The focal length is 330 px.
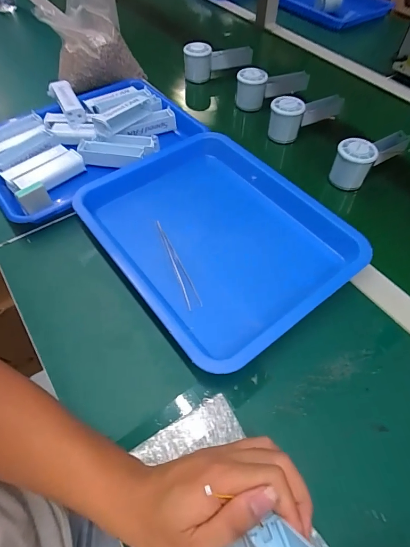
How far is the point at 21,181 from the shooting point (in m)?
0.492

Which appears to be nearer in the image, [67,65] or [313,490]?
[313,490]

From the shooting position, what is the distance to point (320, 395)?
13.27 inches

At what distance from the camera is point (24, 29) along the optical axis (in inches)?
37.73

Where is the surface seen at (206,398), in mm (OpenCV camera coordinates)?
(2, 125, 337)

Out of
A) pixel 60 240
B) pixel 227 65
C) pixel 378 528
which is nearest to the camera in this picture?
pixel 378 528

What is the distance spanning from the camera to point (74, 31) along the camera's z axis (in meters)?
0.640

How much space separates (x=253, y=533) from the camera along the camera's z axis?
0.224 m

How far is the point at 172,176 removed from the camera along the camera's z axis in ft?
1.733

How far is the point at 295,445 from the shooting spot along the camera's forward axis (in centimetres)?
31.3

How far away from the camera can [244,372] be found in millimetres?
351

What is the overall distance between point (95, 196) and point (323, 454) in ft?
1.381

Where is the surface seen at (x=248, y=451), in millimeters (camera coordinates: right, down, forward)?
(33, 135, 255)

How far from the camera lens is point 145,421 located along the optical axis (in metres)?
0.329

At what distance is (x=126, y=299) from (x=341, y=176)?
36.6 centimetres

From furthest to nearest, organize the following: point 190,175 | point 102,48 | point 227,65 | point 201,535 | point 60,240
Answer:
1. point 227,65
2. point 102,48
3. point 190,175
4. point 60,240
5. point 201,535

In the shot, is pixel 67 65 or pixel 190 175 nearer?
pixel 190 175

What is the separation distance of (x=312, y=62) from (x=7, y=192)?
2.466 feet

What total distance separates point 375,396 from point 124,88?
2.124 ft

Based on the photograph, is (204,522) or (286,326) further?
(286,326)

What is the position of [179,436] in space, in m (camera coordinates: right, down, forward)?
(-0.024, 0.154, 0.319)

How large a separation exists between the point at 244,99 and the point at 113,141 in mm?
286

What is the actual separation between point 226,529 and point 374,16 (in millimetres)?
1275
